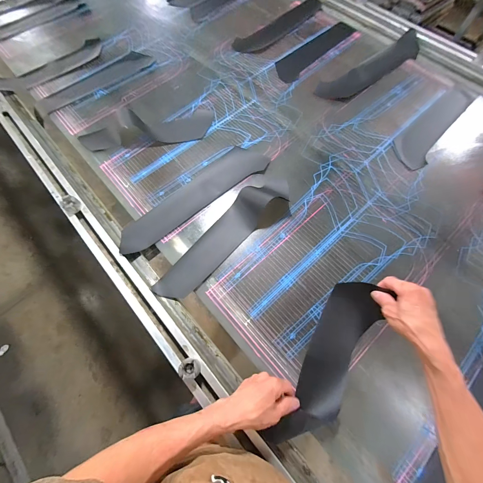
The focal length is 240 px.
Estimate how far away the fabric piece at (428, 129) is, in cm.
75.2
